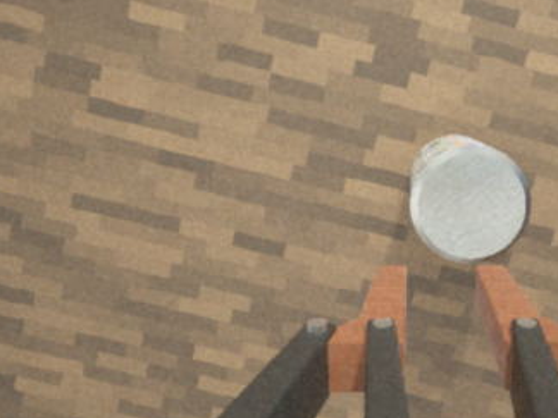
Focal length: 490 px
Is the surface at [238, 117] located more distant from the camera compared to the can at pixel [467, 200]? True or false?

true

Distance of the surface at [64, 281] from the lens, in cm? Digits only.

46.1

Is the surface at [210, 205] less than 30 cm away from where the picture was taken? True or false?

false

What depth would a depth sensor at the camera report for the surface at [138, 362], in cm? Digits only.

46.0

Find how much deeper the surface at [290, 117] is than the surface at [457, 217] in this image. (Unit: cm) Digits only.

13.7

